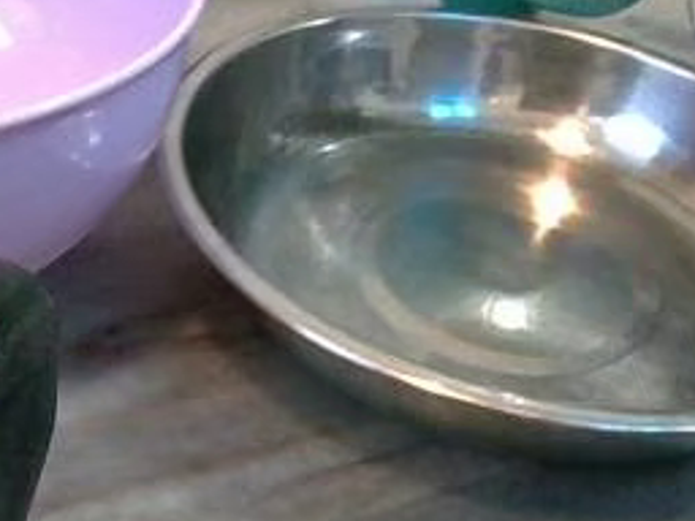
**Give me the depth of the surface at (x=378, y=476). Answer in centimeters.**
Around 19.7 cm.

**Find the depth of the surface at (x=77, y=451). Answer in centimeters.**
Around 19.1 cm.

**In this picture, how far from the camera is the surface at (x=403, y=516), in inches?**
Approximately 7.5 in.

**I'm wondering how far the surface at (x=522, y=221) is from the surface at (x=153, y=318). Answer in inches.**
It's about 3.6 in.

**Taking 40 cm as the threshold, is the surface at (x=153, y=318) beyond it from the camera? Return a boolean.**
false

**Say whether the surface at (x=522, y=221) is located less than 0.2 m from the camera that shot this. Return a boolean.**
false

